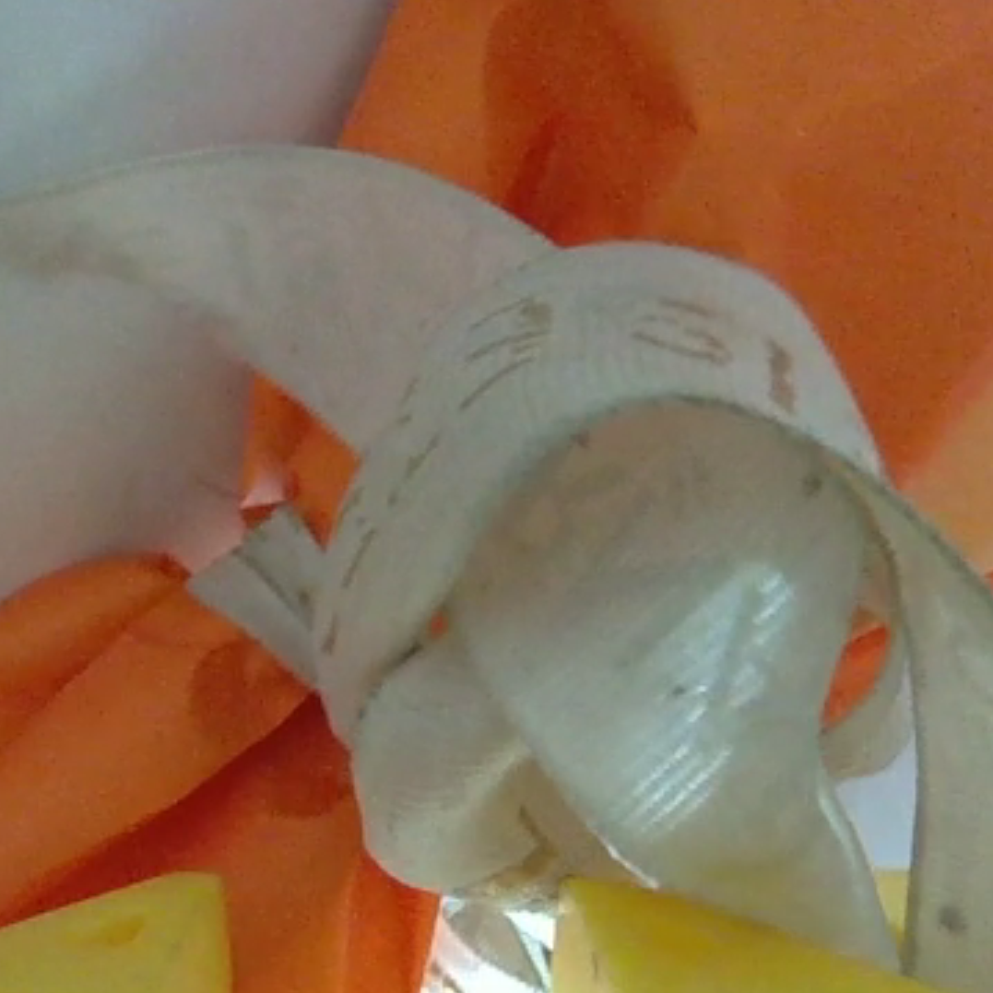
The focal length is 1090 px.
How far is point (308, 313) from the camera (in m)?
0.092
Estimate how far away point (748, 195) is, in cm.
7.4
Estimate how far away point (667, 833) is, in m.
0.077
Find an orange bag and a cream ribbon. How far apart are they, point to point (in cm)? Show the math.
Orange bag: at (986, 150), depth ≈ 7.5 cm
Cream ribbon: at (618, 532), depth ≈ 7.3 cm
Offset in the image plane ≈ 3.8 cm
Depth offset = 7.5 − 7.3 = 0.2 cm
Total distance = √(offset in the image plane² + depth offset²) = √(3.8² + 0.2²) = 3.8 cm
